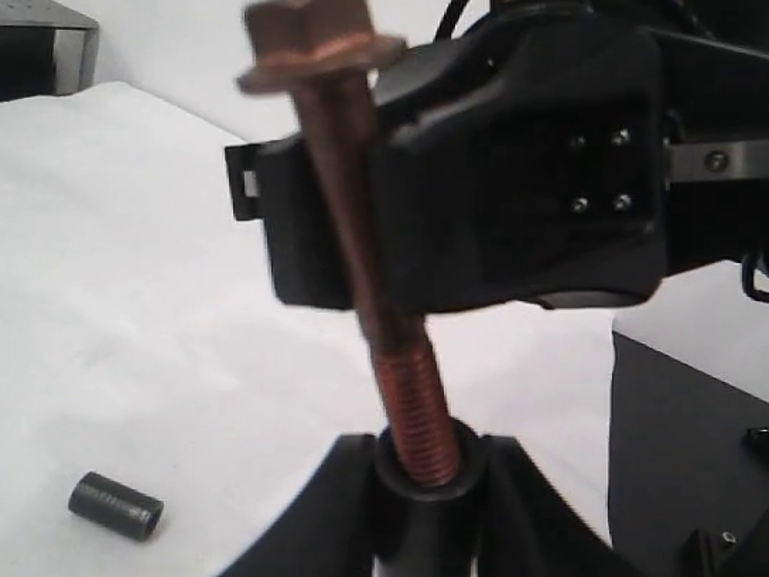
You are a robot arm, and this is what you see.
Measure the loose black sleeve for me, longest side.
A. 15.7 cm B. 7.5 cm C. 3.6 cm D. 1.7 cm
C
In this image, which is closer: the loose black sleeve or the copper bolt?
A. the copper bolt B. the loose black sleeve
A
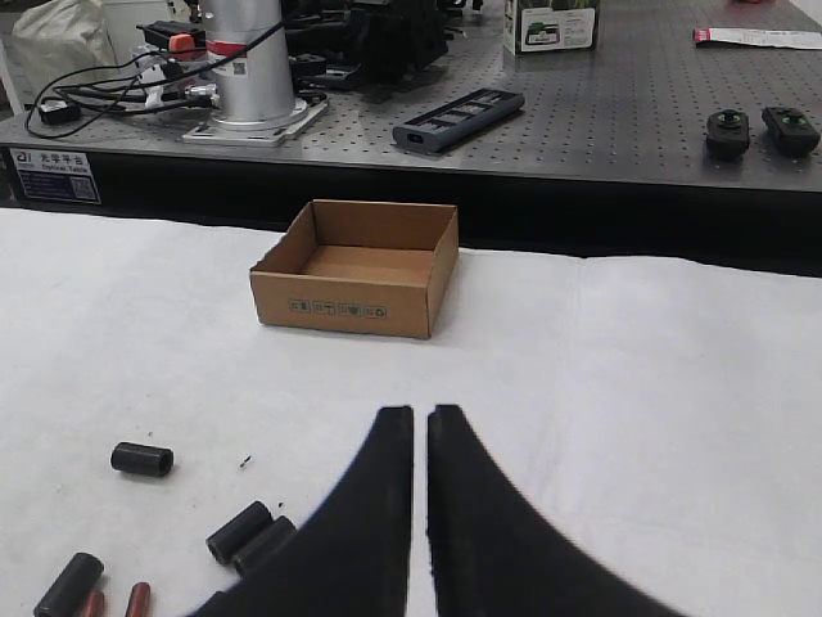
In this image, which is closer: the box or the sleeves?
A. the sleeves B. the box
A
